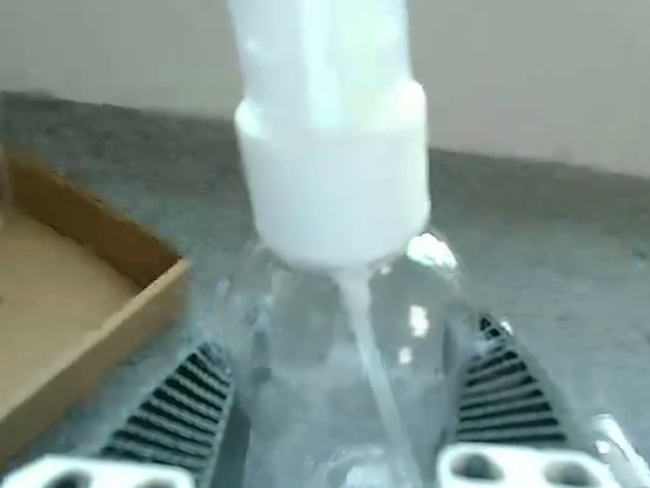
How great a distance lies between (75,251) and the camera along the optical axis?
0.283m

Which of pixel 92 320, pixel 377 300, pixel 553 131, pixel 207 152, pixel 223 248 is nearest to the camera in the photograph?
pixel 377 300

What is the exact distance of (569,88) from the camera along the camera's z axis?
490mm

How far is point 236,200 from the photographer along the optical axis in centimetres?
36.9

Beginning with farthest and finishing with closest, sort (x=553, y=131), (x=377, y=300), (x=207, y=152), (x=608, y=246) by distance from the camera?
(x=553, y=131), (x=608, y=246), (x=207, y=152), (x=377, y=300)

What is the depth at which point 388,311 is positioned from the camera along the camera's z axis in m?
0.090

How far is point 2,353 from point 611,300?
16.15 inches

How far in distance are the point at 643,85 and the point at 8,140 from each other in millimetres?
537

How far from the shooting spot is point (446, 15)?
0.413 m

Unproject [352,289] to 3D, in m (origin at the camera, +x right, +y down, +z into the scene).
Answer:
(0.004, 0.007, 0.087)

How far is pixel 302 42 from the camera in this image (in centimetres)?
7.0

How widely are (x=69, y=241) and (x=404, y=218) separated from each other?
0.818 ft

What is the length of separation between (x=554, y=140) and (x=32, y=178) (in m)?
0.462

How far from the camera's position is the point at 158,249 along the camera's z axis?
25.9cm

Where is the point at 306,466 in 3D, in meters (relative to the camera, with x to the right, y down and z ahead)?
(-0.004, 0.042, 0.102)

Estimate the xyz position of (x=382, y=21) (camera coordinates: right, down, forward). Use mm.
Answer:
(8, -30, 71)

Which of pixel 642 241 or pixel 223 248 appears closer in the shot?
pixel 223 248

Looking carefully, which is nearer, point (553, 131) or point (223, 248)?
point (223, 248)

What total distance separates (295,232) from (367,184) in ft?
0.045

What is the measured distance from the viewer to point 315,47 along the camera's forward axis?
0.229 ft

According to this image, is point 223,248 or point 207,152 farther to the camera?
point 207,152

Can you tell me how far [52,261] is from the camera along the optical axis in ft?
0.929

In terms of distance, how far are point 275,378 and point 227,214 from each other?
0.893ft
